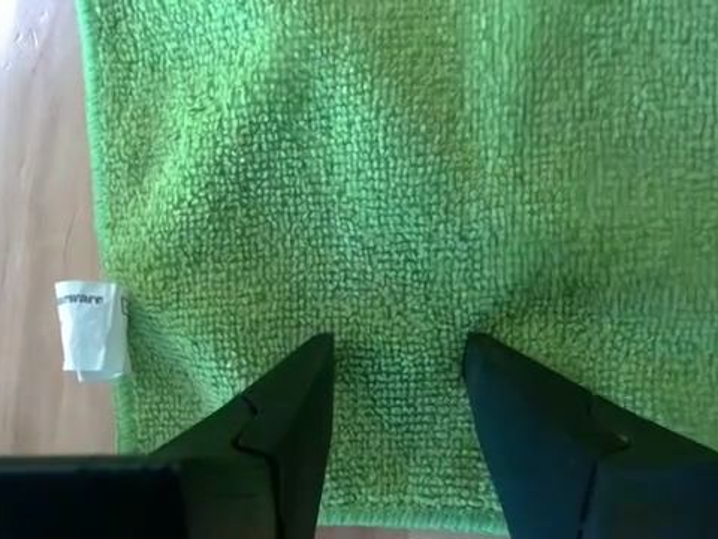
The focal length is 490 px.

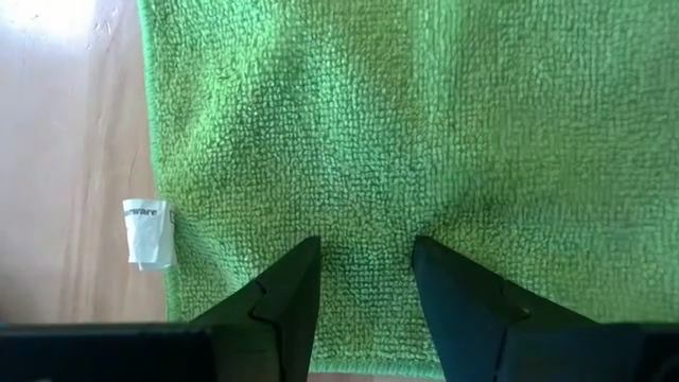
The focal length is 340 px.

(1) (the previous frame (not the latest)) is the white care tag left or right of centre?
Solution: left
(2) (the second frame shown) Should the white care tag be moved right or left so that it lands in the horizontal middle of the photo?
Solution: right
